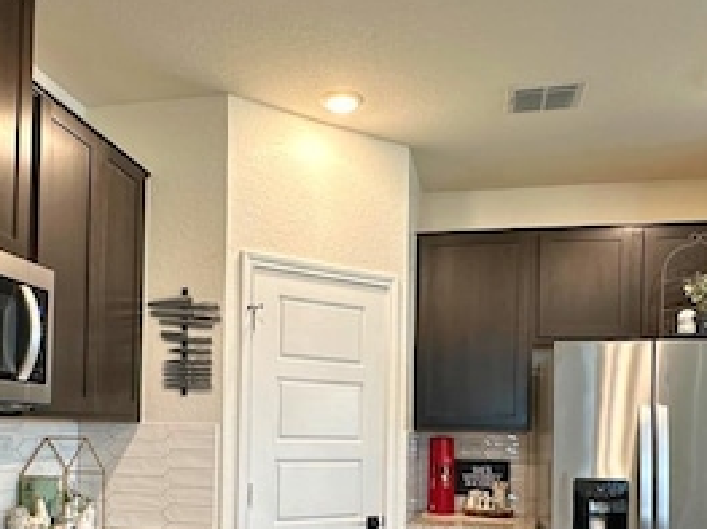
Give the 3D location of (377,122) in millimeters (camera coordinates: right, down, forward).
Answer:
(97, -611, 3513)

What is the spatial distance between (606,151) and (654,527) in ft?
6.26

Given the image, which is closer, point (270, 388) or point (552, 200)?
point (270, 388)

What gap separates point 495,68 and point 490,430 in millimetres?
1889

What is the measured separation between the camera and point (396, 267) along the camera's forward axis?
354 centimetres

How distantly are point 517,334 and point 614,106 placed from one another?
3.92ft

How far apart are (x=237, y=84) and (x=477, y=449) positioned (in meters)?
2.35

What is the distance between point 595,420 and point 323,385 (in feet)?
4.00

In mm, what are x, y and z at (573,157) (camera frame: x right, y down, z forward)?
(1132, -504, 3990)

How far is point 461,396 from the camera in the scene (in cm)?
386

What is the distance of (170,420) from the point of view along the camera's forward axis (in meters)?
2.93

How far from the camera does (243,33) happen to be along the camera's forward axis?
110 inches

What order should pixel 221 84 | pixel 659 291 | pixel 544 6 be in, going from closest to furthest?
pixel 544 6
pixel 221 84
pixel 659 291

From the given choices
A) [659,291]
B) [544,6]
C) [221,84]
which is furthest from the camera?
[659,291]

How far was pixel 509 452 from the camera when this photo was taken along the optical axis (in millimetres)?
4020

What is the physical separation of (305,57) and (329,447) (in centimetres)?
162

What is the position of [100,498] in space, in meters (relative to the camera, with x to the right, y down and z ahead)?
(-1.09, 1.01, 2.87)

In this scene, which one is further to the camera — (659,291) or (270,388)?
(659,291)

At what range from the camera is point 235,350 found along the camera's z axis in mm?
2975

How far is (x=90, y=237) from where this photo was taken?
2.64 meters

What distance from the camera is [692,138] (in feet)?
12.3

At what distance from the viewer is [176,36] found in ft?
9.19
